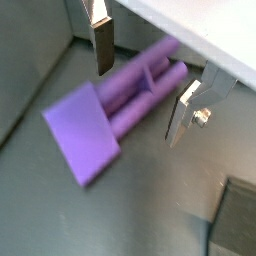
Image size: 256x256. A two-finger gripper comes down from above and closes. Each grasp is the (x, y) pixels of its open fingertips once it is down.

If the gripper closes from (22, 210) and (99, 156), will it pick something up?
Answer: No

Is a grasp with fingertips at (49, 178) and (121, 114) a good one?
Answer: Yes

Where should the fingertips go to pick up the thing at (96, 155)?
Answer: [[55, 172], [117, 118]]

